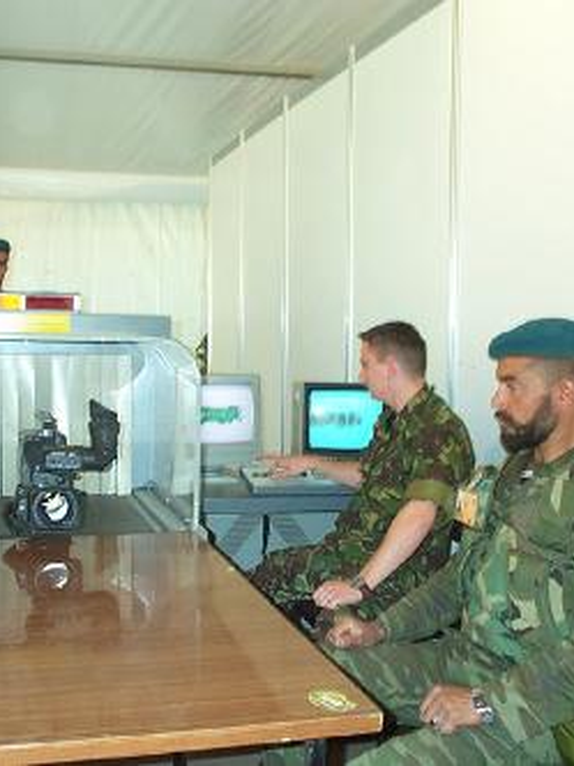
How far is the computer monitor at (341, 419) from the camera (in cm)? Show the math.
Edge pixels: (301, 409), (381, 409)
Physical size ≈ 31.4 cm
Apparent size = 381 − 301 = 80 px
Focal length ≈ 880 px
Distance from the camera = focal length × physical size / apparent size = 880 × 31.4 / 80 = 345.4 cm
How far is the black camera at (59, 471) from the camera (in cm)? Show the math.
Edge pixels: (46, 412), (46, 534)
Physical size ≈ 28.7 cm
Apparent size = 534 − 412 = 122 px
Distance from the camera = focal length × physical size / apparent size = 880 × 28.7 / 122 = 207.0 cm
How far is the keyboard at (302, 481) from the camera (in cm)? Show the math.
Edge pixels: (242, 479), (349, 487)
Physical size ≈ 37.8 cm
Apparent size = √((349 − 242)² + (487 − 479)²) = 107 px
Distance from the camera = focal length × physical size / apparent size = 880 × 37.8 / 107 = 310.9 cm
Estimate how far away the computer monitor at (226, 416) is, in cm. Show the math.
Edge pixels: (236, 374), (236, 471)
Physical size ≈ 39.1 cm
Apparent size = 471 − 374 = 97 px
Distance from the camera = focal length × physical size / apparent size = 880 × 39.1 / 97 = 354.7 cm
